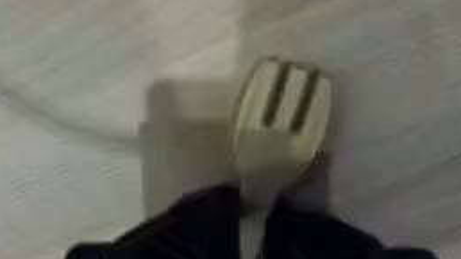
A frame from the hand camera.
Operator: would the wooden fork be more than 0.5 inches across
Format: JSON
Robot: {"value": true}
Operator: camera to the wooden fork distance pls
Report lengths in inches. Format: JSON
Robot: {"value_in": 7.4}
